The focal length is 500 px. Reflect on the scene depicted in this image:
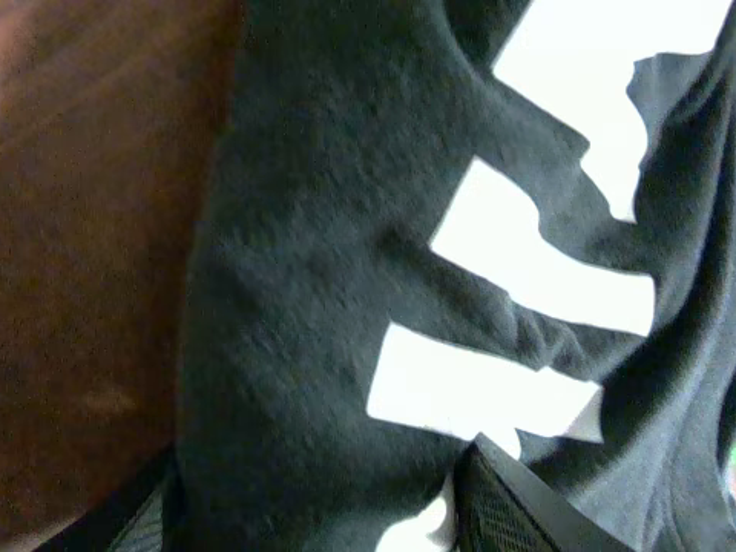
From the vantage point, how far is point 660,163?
0.643ft

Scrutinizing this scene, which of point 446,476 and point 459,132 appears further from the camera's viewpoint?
point 459,132

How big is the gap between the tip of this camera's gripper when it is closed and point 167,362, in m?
0.04

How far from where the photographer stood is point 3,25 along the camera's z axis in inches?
2.97

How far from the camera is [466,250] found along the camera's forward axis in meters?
0.10

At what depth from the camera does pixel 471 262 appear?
0.317ft

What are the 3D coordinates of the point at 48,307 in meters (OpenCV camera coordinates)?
(-0.055, 0.005, 0.082)

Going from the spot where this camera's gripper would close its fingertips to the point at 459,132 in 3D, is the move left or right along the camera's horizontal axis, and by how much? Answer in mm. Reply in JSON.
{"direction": "right", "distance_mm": 24}

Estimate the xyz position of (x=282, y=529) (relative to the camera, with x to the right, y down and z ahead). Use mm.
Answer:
(-13, 40, 76)

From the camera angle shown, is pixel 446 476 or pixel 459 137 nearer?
pixel 446 476

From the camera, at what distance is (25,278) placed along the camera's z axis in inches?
3.15

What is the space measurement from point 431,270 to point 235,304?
35mm

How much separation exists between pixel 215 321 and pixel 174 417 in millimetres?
31

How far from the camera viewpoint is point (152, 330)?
0.305 feet

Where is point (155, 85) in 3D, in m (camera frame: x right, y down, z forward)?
(-0.040, -0.036, 0.090)

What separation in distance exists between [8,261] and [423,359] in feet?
0.24

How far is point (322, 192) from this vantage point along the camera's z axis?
8.4 cm

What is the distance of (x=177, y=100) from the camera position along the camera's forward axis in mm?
92

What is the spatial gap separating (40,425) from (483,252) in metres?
0.09

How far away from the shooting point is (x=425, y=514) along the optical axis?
0.286ft

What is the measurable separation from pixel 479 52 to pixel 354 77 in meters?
0.03

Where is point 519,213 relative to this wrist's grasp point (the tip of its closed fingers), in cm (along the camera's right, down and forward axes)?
(3.8, -4.7, 1.1)

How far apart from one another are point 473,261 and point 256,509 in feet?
0.19
